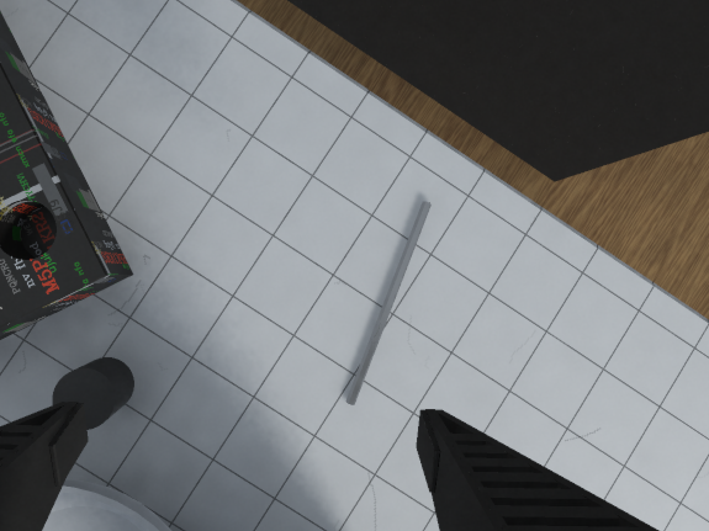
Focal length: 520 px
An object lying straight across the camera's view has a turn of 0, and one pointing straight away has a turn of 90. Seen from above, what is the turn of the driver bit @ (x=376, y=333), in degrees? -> 69 degrees
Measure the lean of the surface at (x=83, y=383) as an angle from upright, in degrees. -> 90 degrees
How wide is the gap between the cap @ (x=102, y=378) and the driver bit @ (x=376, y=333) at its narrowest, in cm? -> 7.6 cm
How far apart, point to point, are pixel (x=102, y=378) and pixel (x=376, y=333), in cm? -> 9.3 cm
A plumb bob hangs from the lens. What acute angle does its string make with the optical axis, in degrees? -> 8 degrees
